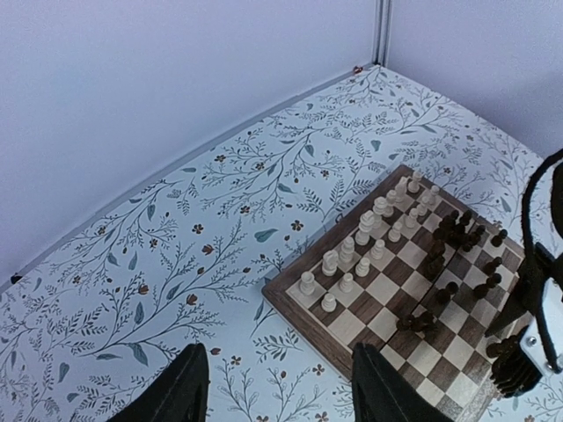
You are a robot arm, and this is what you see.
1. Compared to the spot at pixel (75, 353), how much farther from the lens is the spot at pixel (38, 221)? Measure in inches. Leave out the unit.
3
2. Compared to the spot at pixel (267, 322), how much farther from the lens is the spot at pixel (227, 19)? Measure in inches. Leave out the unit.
4
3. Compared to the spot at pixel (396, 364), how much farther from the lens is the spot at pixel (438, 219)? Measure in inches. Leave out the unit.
4
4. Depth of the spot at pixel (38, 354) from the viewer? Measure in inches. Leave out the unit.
12
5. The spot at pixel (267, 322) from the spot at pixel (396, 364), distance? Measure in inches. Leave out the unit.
6
